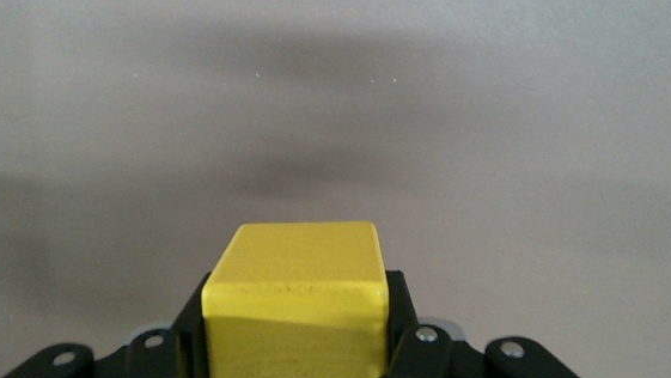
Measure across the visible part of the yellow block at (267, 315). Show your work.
Physical size ≈ 4.8 cm
Edges: (203, 315), (386, 315)
Size in the image = 386 − 203 = 183 px
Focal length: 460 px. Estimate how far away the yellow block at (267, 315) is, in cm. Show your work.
Depth = focal length × physical size / size in the image = 460 × 4.8 / 183 = 12.1 cm
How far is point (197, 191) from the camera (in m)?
0.39
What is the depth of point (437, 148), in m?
0.35
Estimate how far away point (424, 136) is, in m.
0.35
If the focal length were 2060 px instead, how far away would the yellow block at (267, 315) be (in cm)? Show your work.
Depth = focal length × physical size / size in the image = 2060 × 4.8 / 183 = 54.0 cm
